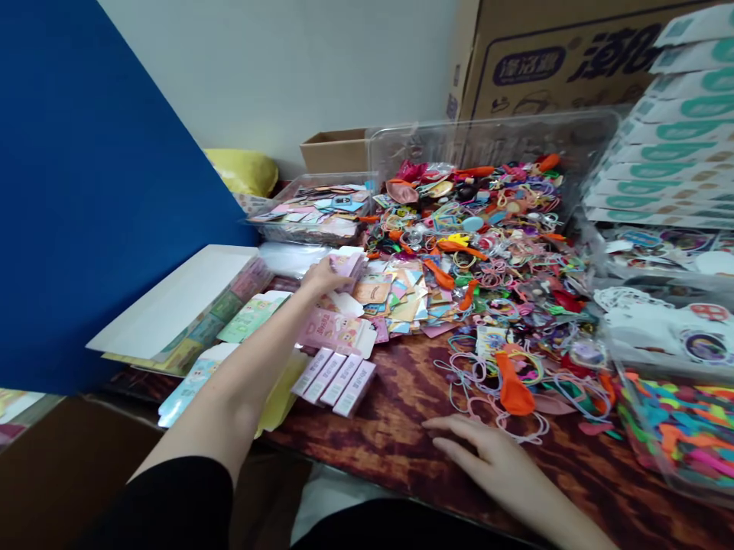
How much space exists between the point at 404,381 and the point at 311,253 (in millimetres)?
474

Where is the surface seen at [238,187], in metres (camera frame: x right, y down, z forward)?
(-0.470, -0.424, 0.836)

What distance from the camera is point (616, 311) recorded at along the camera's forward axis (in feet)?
1.365

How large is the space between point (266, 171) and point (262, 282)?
758 millimetres

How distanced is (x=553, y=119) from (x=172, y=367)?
0.929 m

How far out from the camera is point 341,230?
63.9 centimetres

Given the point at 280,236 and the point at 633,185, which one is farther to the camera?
the point at 280,236

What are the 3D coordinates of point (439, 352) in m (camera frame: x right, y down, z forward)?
(0.124, 0.179, 0.433)

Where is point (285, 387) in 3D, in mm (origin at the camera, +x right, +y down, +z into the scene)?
(-123, 224, 354)

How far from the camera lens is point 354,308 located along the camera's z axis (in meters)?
0.447

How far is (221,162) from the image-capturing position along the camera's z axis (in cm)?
85.3

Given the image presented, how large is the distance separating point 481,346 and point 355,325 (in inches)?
8.59

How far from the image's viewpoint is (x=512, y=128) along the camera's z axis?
566mm

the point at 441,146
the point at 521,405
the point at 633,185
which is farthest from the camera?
the point at 441,146

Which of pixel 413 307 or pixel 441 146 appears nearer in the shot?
pixel 413 307

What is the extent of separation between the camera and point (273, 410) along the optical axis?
337 millimetres

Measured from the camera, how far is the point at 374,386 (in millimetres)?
397

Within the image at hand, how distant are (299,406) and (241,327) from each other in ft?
0.673

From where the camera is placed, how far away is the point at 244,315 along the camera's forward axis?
460 mm

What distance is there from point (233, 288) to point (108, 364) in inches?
12.03

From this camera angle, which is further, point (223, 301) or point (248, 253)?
point (248, 253)

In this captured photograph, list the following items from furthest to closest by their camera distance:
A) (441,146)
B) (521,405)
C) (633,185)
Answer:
(441,146) > (633,185) > (521,405)

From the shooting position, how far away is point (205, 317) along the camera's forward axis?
422 mm
